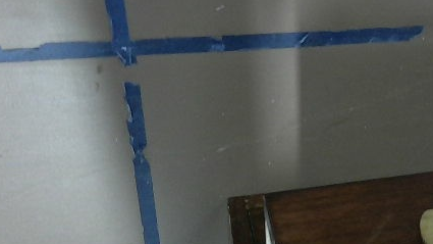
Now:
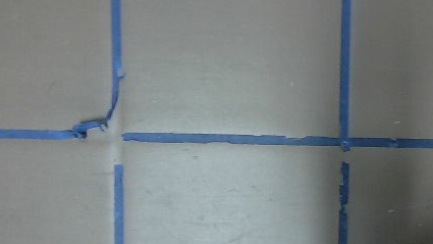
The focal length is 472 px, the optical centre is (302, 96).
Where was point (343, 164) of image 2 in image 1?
[129, 87]
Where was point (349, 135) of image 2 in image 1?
[132, 35]
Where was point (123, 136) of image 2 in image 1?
out of view
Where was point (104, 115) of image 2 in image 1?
out of view
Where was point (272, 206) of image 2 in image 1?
[7, 166]
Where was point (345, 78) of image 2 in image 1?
out of view
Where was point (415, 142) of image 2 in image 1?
[256, 40]
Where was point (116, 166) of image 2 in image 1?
out of view
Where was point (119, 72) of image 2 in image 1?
out of view
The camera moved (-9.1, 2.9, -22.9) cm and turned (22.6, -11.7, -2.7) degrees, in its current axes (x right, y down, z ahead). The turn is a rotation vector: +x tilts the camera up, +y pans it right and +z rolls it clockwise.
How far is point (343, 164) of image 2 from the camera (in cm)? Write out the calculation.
Same point in image 1: (129, 87)
Lens distortion: small
With the camera's turn undone = (129, 87) rotated by (-22.6, 11.7, 2.7) degrees = (221, 271)
Shift in x = 221 − 343 = -122 px
Pixels from centre = 221 − 302 = -81 px
Depth = (focal length × move right − pixels from centre × move ahead) / shift = (472 × (-9.1) − (-81) × (-22.9)) / (-122) = (-4295.2 − 1854.9) / (-122) = -6150.1 / (-122) = 50.4 cm
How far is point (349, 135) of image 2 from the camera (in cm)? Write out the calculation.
Same point in image 1: (132, 35)
Lens distortion: small
With the camera's turn undone = (132, 35) rotated by (-22.6, 11.7, 2.7) degrees = (232, 218)
Shift in x = 232 − 349 = -117 px
Pixels from centre = 232 − 302 = -70 px
Depth = (focal length × move right − pixels from centre × move ahead) / shift = (472 × (-9.1) − (-70) × (-22.9)) / (-117) = (-4295.2 − 1603) / (-117) = -5898.2 / (-117) = 50.4 cm
